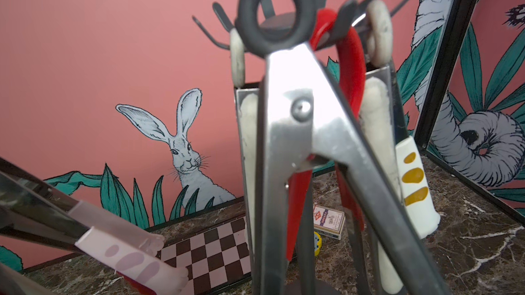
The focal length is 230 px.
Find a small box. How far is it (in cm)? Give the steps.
Position in the image: (329, 218)
Edge pixels: (324, 235), (330, 209)
Apparent size = √((330 − 324)² + (235 − 209)²) = 27 px
Actual size ≈ 6.0 cm
Distance from the camera = focal length × actual size ÷ apparent size = 230 × 6.0 ÷ 27 = 51.1 cm
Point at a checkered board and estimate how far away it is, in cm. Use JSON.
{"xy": [212, 254], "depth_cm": 47.1}
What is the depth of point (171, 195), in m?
0.590
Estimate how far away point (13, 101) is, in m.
0.399
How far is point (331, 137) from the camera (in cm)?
6.1
